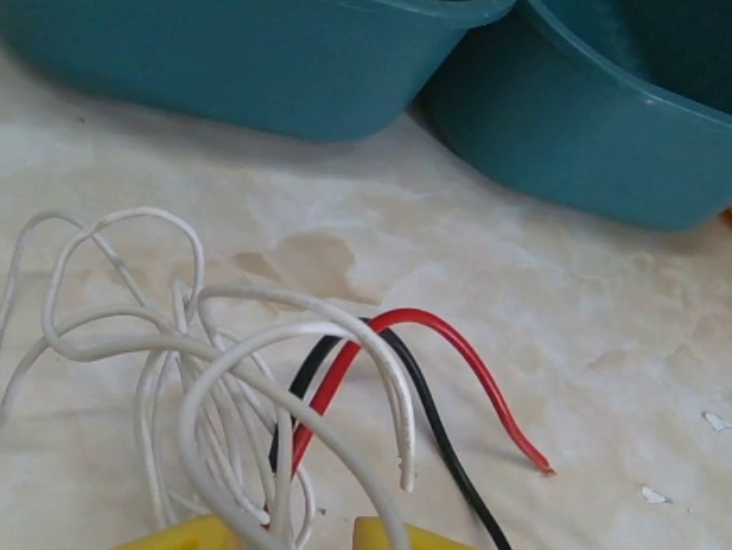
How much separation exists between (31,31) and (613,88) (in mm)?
166

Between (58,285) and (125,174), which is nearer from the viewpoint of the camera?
(58,285)

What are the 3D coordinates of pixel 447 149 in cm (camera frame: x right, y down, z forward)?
(3.1, -4.8, 26.2)

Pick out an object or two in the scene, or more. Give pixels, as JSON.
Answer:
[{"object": "thin red cable", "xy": [430, 321]}, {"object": "whitish-clear cable", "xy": [184, 436]}]

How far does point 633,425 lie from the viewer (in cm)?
22.6

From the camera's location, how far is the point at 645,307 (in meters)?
0.265

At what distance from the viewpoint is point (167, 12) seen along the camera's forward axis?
0.160 metres

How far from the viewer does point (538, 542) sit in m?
0.183

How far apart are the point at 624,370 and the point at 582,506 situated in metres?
0.061

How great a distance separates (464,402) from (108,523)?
10.6 centimetres

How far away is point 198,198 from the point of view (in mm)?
193

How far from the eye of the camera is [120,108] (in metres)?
0.197

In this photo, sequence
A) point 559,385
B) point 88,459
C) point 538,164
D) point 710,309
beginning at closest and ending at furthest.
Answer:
point 88,459
point 559,385
point 538,164
point 710,309

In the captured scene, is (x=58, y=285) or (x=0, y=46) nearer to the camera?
(x=58, y=285)

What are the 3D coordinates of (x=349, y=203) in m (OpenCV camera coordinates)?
(-0.006, -0.023, 0.221)

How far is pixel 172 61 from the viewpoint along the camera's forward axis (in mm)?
175

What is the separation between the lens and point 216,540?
0.257ft

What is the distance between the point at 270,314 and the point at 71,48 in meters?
0.089
